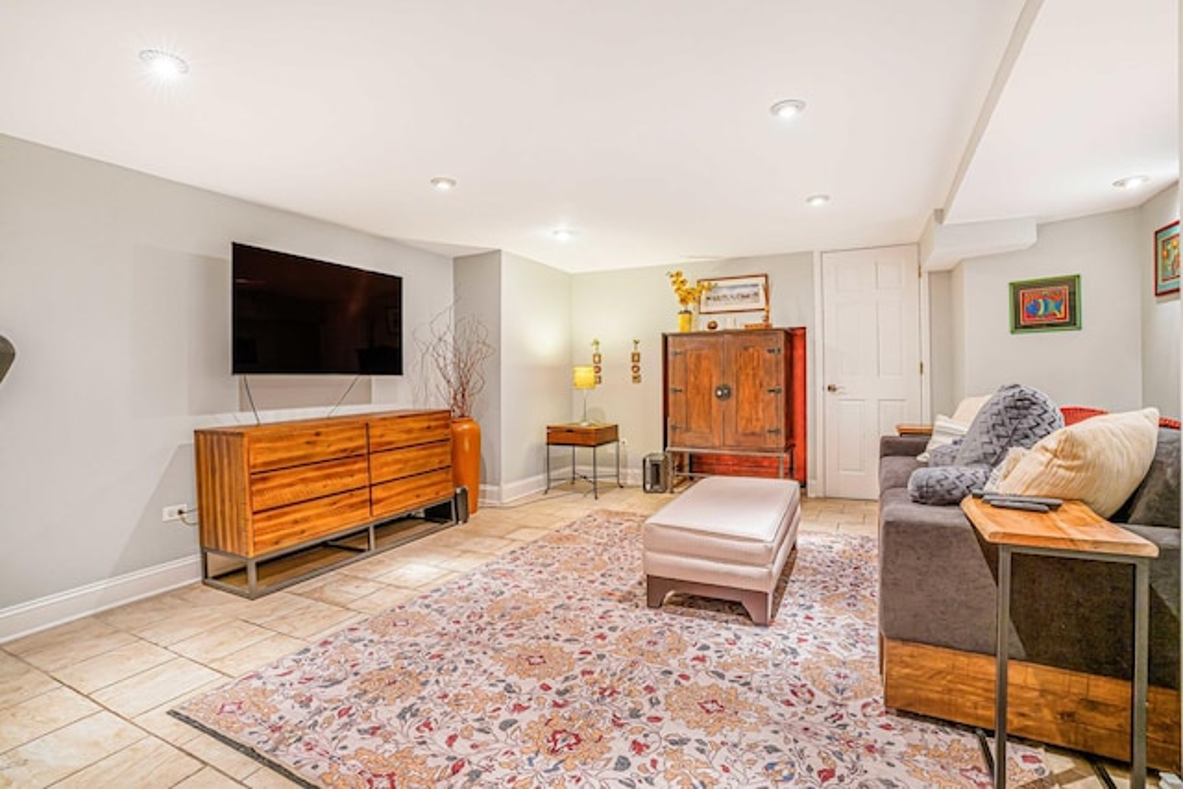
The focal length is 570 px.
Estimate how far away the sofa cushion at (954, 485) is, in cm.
194.8
